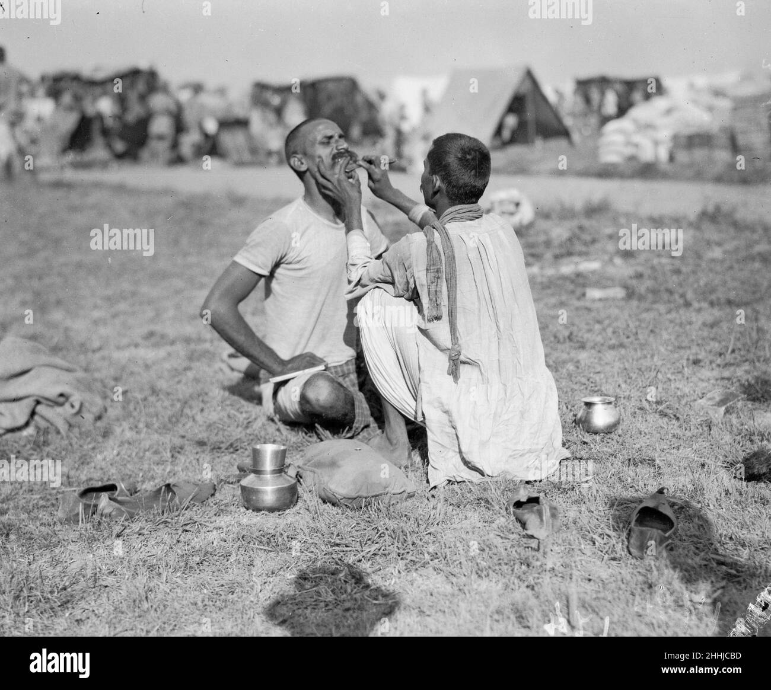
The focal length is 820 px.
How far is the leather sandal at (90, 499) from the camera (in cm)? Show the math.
Edges: (59, 504), (134, 491)
Physical span parallel to the image plane ~ 38.7 cm
Apparent span = sqrt((134 - 59)**2 + (504 - 491)**2) = 76 px
Depth = focal length * physical span / apparent span = 820 * 38.7 / 76 = 417.6 cm
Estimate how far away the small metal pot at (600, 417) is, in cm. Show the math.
Edges: (575, 418), (620, 418)
Physical span parallel to the image plane ~ 26.0 cm
Apparent span = 620 - 575 = 45 px
Depth = focal length * physical span / apparent span = 820 * 26.0 / 45 = 473.8 cm
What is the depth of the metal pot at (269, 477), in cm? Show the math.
Edges: (268, 443), (269, 512)
Physical span parallel to the image plane ~ 34.1 cm
Apparent span = sqrt((269 - 268)**2 + (512 - 443)**2) = 69 px
Depth = focal length * physical span / apparent span = 820 * 34.1 / 69 = 405.2 cm
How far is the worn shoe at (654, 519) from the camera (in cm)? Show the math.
Edges: (658, 489), (657, 553)
Physical span parallel to the image plane ~ 27.4 cm
Apparent span = sqrt((658 - 657)**2 + (553 - 489)**2) = 64 px
Depth = focal length * physical span / apparent span = 820 * 27.4 / 64 = 351.1 cm
